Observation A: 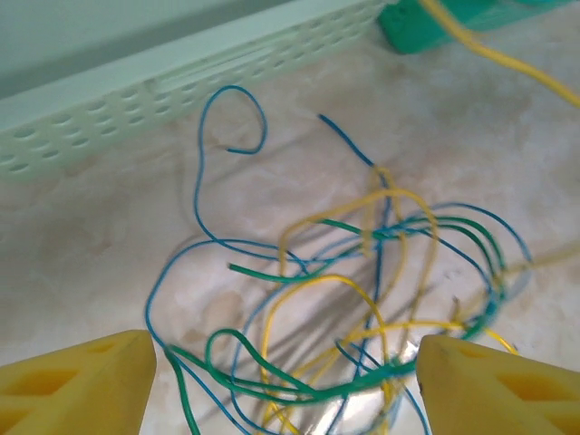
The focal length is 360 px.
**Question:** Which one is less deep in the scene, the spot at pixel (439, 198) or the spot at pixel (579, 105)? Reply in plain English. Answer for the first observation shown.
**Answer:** The closer one is the spot at pixel (439, 198).

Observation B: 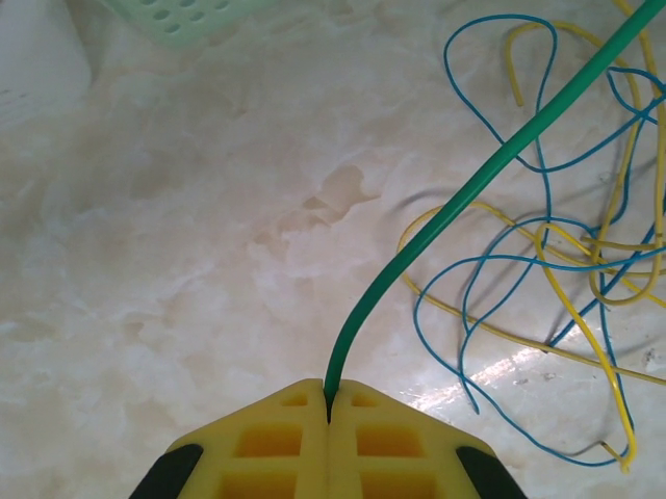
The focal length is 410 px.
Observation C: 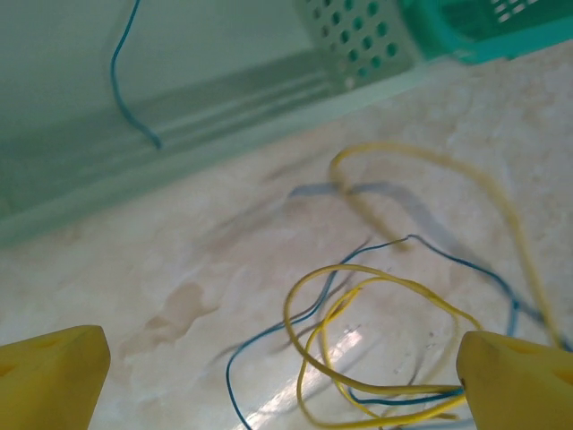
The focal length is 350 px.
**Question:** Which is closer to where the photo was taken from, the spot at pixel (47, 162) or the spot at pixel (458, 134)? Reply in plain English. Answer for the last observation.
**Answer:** The closer one is the spot at pixel (47, 162).

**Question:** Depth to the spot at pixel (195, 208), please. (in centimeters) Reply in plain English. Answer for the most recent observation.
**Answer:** 23.5 centimeters from the camera.

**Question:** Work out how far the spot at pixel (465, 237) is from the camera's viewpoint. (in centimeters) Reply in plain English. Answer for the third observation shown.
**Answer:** I'd estimate 32.6 centimeters.

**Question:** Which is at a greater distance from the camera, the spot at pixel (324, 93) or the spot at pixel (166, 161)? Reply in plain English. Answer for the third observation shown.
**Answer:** the spot at pixel (324, 93)

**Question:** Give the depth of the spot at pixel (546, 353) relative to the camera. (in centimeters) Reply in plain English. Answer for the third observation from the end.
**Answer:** Maybe 25.4 centimeters.

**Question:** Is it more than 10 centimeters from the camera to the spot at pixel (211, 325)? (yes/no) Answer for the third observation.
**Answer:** Yes.

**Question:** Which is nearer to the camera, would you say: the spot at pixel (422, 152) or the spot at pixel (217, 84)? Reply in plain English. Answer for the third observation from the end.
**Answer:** It's the spot at pixel (217, 84).

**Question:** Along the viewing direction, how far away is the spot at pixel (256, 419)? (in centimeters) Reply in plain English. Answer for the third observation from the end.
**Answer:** 19.9 centimeters or so.

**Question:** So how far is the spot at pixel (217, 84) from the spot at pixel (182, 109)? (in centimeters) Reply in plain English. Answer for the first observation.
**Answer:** I get 2.6 centimeters.

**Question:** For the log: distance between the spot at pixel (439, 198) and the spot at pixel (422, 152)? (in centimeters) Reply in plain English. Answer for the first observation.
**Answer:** About 3.5 centimeters, straight-line.

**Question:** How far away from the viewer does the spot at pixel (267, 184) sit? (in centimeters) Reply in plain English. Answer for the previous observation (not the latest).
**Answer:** Its depth is about 24.4 centimeters.

